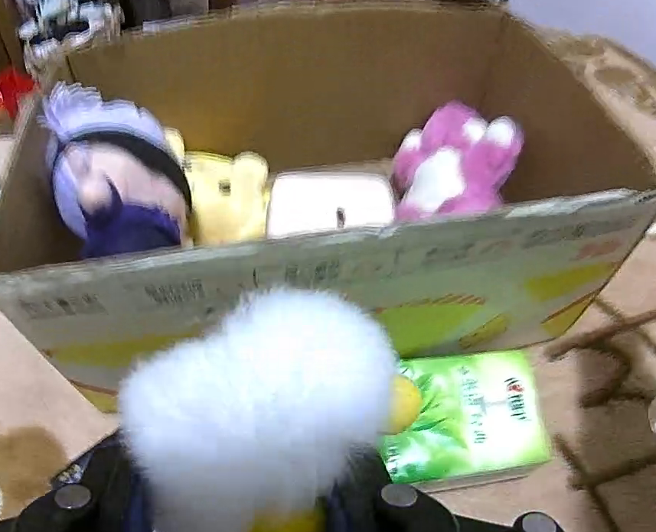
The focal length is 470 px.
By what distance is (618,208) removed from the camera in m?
0.143

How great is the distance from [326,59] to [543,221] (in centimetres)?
14.7

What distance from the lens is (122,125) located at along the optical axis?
160 mm

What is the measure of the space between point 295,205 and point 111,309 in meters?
0.086

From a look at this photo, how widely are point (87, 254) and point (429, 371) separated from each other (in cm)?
13.7

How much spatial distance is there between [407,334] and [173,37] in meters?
0.171

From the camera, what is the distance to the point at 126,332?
0.446ft

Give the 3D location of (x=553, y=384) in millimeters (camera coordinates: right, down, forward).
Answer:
(116, 57, 215)

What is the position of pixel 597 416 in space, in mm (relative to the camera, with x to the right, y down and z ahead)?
(142, 73, 206)

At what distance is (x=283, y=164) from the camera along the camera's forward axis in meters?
0.282

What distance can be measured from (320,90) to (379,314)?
0.465ft

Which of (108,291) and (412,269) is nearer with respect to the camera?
(108,291)

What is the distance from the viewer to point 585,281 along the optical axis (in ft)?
0.603

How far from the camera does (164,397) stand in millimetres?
84

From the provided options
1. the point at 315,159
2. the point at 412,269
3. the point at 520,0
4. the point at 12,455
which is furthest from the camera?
the point at 520,0

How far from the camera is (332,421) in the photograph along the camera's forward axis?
0.085 metres

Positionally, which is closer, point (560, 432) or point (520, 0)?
point (560, 432)

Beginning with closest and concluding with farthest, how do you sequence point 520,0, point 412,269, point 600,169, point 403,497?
point 403,497 → point 412,269 → point 600,169 → point 520,0

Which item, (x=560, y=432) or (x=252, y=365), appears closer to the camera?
(x=252, y=365)

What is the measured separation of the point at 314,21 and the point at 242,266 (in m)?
0.152

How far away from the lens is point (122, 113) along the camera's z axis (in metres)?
0.163

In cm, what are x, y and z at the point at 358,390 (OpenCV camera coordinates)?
(0.6, 2.4, 8.8)

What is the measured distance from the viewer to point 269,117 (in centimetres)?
25.2
